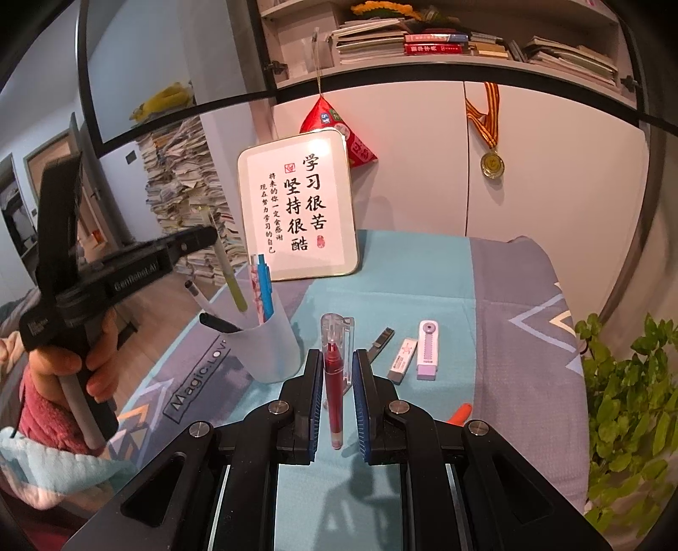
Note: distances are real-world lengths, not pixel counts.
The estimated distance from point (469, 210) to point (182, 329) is 137 centimeters.
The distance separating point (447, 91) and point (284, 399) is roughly 63 centimeters.
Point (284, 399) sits 8 centimeters from the camera.
